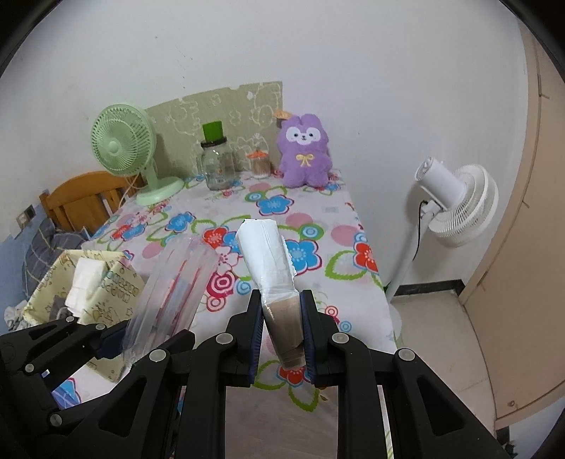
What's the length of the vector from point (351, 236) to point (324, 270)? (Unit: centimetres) Roughly 10 cm.
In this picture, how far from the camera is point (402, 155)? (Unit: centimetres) That's 60 cm.
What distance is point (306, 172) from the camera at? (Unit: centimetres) Approximately 52 cm.
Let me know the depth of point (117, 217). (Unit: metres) 0.53 m.
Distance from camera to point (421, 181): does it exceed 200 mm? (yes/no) yes
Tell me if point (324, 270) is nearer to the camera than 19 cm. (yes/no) no
